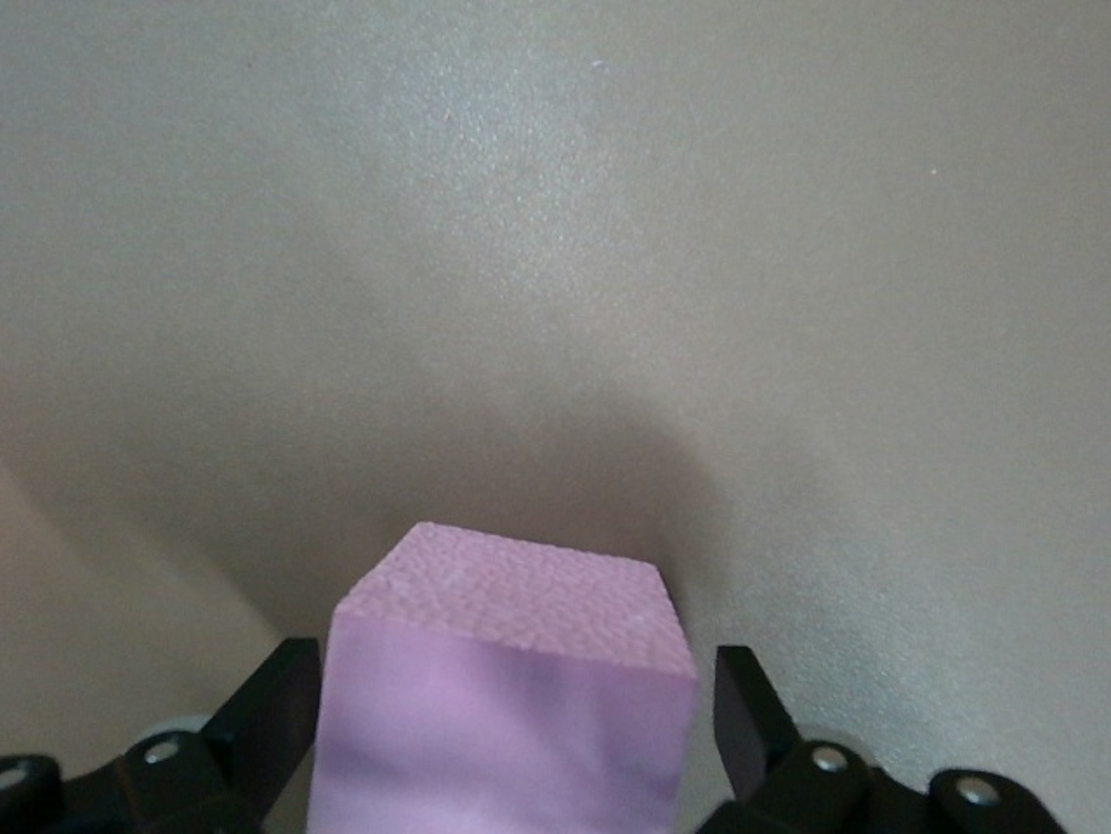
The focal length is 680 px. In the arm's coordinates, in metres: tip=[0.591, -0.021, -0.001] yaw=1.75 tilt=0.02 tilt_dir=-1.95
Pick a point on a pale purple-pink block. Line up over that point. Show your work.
Pale purple-pink block: pixel (511, 678)
Going straight down, the gripper lands at: (518, 679)
Error right in the image ≈ 0.005 m
Error up in the image ≈ 0.027 m
Image right, in the arm's axes = (cos(yaw), sin(yaw)) = (cos(1.75), sin(1.75)) = (-0.178, 0.984)
Image up, in the arm's axes = (-sin(yaw), cos(yaw)) = (-0.984, -0.178)
Move = error right × image right + error up × image up = 0.005 × (-0.178, 0.984) + 0.027 × (-0.984, -0.178) = (-0.027, 0.000) m
Target = tip + move = (0.591, -0.021) + (-0.027, 0.000) = (0.564, -0.021) m
Length of the move = √((-0.027)² + 0.000²) = 0.027 m
Lined up to begin with (within 0.02 m)? 0.027 ≥ 0.02, so no
